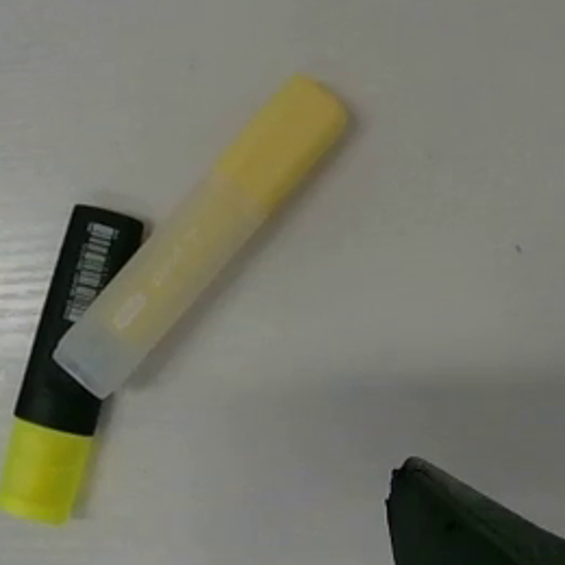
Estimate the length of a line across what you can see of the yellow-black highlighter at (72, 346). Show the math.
True span: about 10.4 cm
Edge pixels: (31, 517), (106, 209)
Span in the image = sqrt((106 - 31)^2 + (517 - 209)^2) = 317 px
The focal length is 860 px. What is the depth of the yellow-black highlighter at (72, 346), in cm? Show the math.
Depth = focal length * true span / span in the image = 860 * 10.4 / 317 = 28.2 cm
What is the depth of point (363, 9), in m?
0.271
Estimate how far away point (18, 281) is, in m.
0.292
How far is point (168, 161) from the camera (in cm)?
28.2
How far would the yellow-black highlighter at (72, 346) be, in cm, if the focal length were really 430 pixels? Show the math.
Depth = focal length * true span / span in the image = 430 * 10.4 / 317 = 14.1 cm
